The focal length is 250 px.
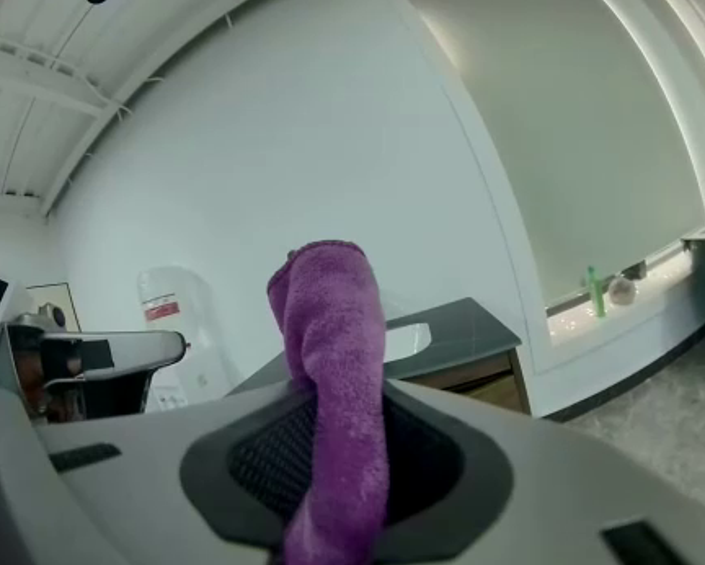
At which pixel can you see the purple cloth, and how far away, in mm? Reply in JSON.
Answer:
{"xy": [330, 379], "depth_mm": 90}

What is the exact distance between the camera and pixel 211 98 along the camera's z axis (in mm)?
1094

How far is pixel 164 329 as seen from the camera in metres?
1.079

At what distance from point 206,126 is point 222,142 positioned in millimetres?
197

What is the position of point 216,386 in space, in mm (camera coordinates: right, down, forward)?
(-718, 564, 1180)

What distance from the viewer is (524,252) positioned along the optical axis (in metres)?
0.873

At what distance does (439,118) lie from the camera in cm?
86.8

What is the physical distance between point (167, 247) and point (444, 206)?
1549mm

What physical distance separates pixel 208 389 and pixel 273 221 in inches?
36.36

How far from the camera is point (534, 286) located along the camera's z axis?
0.882 m

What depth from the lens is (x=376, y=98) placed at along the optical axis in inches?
35.82

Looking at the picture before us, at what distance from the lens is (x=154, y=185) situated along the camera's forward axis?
1.264 m

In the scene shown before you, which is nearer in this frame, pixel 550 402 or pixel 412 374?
pixel 412 374

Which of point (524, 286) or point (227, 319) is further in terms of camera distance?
point (227, 319)

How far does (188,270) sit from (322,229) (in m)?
0.855

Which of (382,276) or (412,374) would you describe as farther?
(382,276)

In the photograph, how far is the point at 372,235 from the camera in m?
1.002

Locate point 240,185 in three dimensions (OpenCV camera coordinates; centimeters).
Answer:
(-56.3, -48.1, 111.2)
